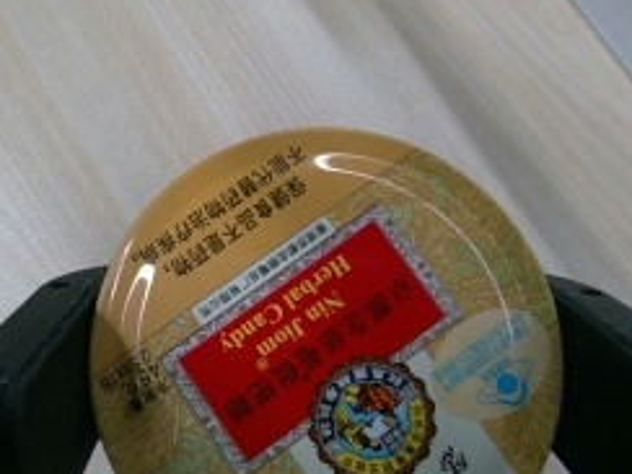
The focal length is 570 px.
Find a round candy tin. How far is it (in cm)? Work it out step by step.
Pixel: (325, 343)
Endpoints: (94, 346), (558, 351)
Apparent size = sqrt((558 - 94)^2 + (351 - 346)^2) = 464 px
True size: about 5.9 cm
Distance from the camera = focal length * true size / apparent size = 570 * 5.9 / 464 = 7.2 cm
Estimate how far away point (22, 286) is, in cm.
13.5
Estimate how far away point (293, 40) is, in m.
0.148
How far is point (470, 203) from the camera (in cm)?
7.4
